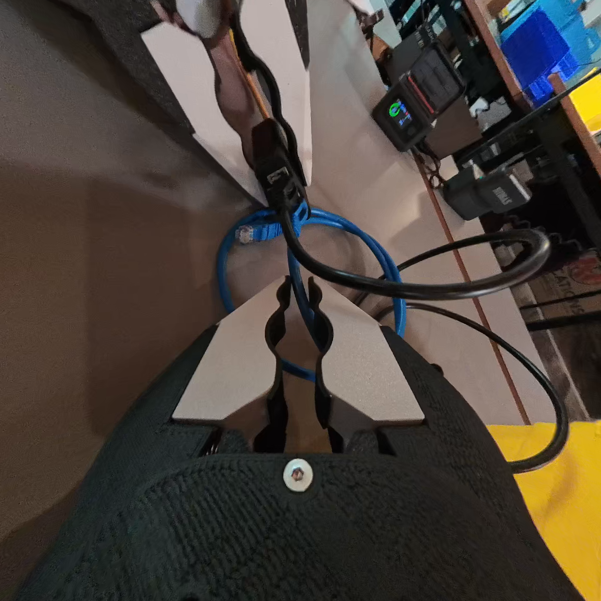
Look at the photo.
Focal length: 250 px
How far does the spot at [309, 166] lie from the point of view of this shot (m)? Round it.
About 0.18 meters.
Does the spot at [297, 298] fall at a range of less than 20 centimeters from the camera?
Yes.
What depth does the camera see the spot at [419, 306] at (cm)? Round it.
About 27 centimeters.
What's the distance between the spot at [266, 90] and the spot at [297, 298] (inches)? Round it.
About 6 inches.
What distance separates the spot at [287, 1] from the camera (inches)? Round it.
About 5 inches.
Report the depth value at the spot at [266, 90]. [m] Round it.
About 0.17 meters.
